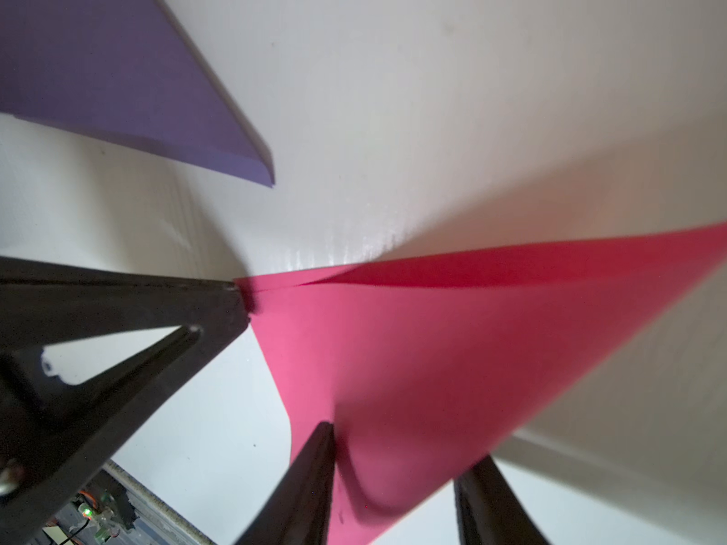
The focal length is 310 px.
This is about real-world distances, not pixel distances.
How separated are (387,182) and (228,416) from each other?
146 mm

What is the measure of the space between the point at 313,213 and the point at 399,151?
0.03 m

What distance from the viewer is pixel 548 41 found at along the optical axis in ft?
0.16

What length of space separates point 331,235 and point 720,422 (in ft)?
0.32

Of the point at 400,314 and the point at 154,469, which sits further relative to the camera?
the point at 154,469

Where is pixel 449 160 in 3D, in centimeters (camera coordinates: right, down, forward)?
(1.9, -2.2, 6.3)

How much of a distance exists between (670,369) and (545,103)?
5.9 cm

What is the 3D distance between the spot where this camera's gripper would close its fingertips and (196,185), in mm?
98

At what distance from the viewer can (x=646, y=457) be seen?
2.73 inches

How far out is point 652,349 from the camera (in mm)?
60

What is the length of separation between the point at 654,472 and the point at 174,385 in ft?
0.43

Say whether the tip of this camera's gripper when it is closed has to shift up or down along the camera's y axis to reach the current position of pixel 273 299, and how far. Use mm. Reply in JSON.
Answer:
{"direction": "up", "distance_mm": 41}

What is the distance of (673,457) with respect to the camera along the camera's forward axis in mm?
66

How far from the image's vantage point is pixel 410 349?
80mm

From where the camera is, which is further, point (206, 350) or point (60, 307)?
point (206, 350)

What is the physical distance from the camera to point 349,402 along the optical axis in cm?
9.7

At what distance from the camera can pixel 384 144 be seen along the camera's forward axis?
6.8cm

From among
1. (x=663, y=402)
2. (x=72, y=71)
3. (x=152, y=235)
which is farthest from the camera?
(x=152, y=235)

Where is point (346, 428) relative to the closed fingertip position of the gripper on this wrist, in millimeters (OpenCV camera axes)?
(-14, -4, 2)

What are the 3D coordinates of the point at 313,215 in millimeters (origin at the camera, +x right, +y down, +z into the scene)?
(-13, -15, 86)

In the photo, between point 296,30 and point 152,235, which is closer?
point 296,30

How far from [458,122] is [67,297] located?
3.74 inches

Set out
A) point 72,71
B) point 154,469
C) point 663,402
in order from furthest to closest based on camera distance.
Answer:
point 154,469, point 72,71, point 663,402

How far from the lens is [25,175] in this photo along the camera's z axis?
5.99 inches

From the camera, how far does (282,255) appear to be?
97mm

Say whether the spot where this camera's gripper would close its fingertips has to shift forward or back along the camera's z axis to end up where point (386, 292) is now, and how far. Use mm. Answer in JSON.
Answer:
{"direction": "back", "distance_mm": 19}

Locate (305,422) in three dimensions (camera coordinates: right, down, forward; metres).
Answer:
(-0.022, 0.054, 0.121)
